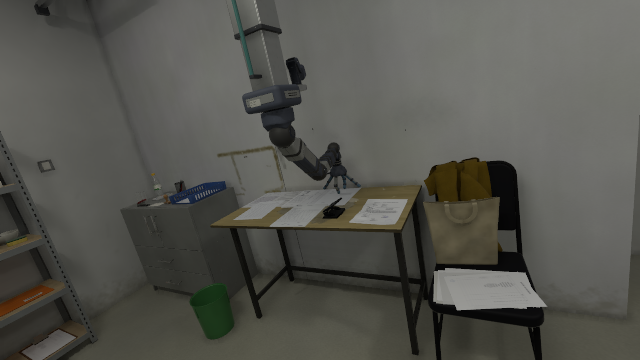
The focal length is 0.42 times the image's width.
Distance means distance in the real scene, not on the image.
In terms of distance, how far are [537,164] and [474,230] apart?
46.8 centimetres

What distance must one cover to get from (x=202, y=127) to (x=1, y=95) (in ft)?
4.381

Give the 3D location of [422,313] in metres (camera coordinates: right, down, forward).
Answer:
(0.611, 0.796, 1.677)

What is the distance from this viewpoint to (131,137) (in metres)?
2.715

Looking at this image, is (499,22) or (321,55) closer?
(499,22)

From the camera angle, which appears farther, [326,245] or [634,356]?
[326,245]

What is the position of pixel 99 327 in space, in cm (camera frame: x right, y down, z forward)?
(-173.4, 116.0, 221.3)

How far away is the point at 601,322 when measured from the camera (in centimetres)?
138.7

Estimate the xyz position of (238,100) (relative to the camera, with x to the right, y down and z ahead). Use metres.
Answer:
(-0.590, -0.576, 2.038)

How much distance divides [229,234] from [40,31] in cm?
215.0

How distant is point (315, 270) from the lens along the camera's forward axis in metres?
2.107

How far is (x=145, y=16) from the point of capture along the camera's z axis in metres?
2.200

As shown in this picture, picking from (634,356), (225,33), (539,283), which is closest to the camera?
(634,356)

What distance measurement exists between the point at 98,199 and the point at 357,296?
91.77 inches

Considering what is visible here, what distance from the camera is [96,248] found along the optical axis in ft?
7.914

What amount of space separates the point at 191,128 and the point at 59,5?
4.762ft

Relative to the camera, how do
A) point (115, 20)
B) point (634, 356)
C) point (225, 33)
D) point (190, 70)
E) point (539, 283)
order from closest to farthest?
1. point (634, 356)
2. point (539, 283)
3. point (225, 33)
4. point (190, 70)
5. point (115, 20)

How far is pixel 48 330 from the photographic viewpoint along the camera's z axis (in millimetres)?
2116

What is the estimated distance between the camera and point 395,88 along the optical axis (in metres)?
1.530

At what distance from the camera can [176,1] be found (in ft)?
6.628

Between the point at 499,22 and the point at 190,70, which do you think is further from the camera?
the point at 190,70

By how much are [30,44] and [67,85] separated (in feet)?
1.083

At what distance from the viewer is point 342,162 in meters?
1.811
